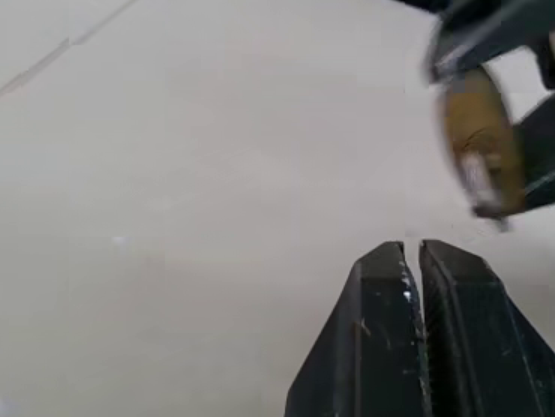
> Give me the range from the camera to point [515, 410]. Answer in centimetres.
Close to 5.9 centimetres.
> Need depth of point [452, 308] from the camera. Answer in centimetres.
Roughly 7.3 centimetres from the viewpoint.
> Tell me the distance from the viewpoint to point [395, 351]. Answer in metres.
About 0.065 metres.
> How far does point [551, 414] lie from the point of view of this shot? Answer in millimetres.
I'd say 59 millimetres.
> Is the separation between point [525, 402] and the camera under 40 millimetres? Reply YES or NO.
NO.
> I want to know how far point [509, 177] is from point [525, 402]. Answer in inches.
Somewhere around 2.4 inches.
